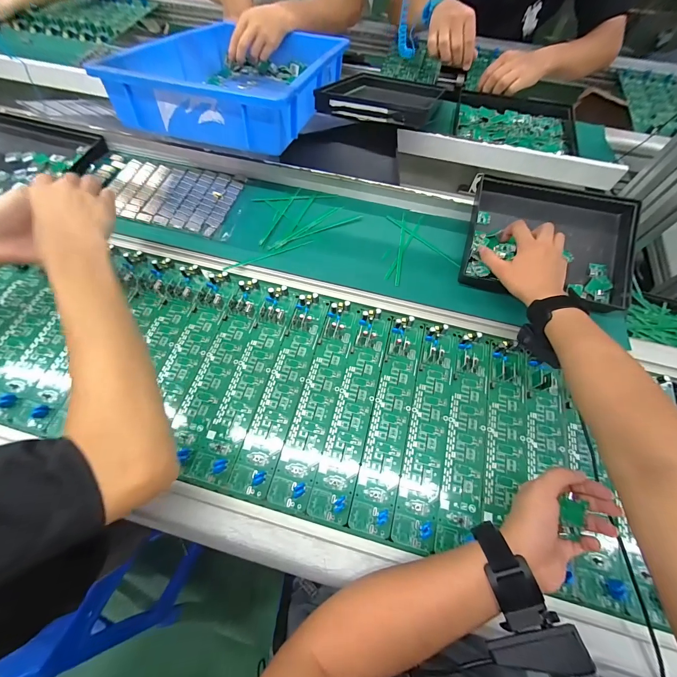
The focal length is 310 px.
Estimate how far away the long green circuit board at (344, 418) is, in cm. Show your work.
Endpoints: (374, 313), (325, 522)
Real size ≈ 27.8 cm
Size in pixels = √((374 - 325)² + (522 - 313)²) = 215 px
Depth = focal length × real size / size in pixels = 310 × 27.8 / 215 = 40.1 cm
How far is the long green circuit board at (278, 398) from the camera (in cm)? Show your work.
Endpoints: (310, 297), (240, 494)
Real size ≈ 27.7 cm
Size in pixels = √((310 - 240)² + (494 - 297)²) = 209 px
Depth = focal length × real size / size in pixels = 310 × 27.7 / 209 = 41.1 cm
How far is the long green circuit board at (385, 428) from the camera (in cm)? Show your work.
Endpoints: (409, 318), (372, 538)
Real size ≈ 28.5 cm
Size in pixels = √((409 - 372)² + (538 - 318)²) = 223 px
Depth = focal length × real size / size in pixels = 310 × 28.5 / 223 = 39.6 cm
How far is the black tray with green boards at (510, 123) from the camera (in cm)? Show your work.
Endpoints: (459, 114), (575, 131)
Real size ≈ 24.5 cm
Size in pixels = √((575 - 459)² + (131 - 114)²) = 117 px
Depth = focal length × real size / size in pixels = 310 × 24.5 / 117 = 64.9 cm
